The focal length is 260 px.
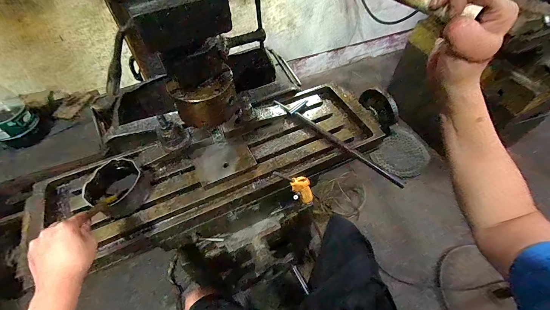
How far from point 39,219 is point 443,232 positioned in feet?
5.344

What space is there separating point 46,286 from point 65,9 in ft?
4.853

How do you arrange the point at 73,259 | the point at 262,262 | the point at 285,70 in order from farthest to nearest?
1. the point at 285,70
2. the point at 262,262
3. the point at 73,259

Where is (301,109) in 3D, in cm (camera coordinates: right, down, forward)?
(7.1, -12.2, 69.2)

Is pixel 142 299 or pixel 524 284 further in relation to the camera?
pixel 142 299

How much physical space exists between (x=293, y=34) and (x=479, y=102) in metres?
1.732

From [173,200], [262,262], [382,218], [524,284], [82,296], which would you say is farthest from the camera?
[382,218]

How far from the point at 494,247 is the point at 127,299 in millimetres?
1400

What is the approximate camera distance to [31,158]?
44.72 inches

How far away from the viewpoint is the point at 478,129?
0.305 metres

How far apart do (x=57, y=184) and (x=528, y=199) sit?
85.0 cm

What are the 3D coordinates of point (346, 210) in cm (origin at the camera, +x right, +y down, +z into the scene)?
(40.3, 31.5, 144.5)

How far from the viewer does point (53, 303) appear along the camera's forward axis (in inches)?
12.00

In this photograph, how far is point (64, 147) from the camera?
123.0 centimetres

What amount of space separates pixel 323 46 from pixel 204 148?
1.717 meters

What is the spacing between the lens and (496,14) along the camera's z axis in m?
0.242

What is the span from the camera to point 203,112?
0.490 meters

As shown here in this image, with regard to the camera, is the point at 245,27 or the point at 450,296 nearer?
the point at 450,296

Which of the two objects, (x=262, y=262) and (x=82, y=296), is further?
(x=82, y=296)

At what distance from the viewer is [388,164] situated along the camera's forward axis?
1638 mm

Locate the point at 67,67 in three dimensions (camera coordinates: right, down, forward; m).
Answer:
(-1.151, -0.483, 1.416)

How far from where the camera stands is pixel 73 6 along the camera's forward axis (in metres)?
1.251

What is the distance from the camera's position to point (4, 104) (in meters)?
1.129
